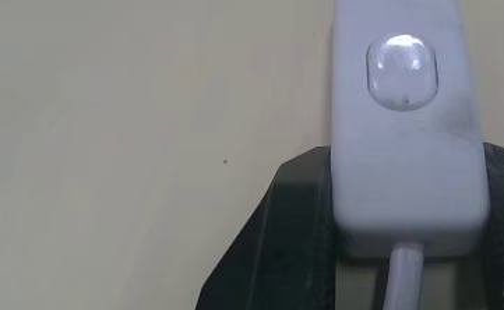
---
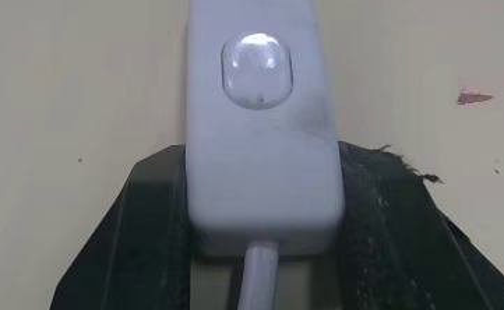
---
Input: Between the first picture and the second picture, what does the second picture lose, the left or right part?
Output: left
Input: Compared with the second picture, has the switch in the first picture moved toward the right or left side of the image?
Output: right
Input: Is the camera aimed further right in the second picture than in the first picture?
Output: yes
